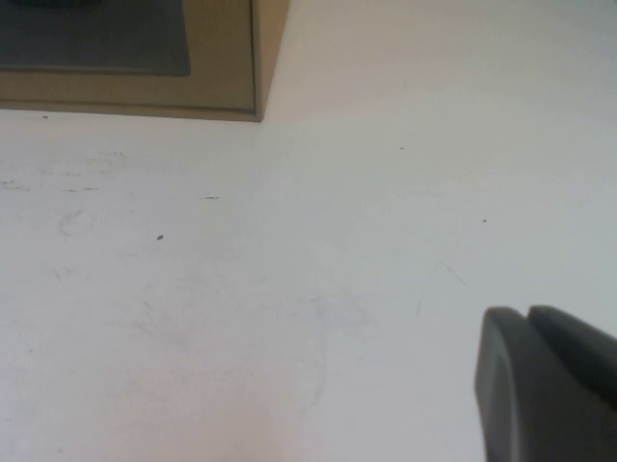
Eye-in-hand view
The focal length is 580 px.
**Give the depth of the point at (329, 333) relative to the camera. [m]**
0.29 metres

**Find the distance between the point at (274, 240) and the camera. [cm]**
35 centimetres

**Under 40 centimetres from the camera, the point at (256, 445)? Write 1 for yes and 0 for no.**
1

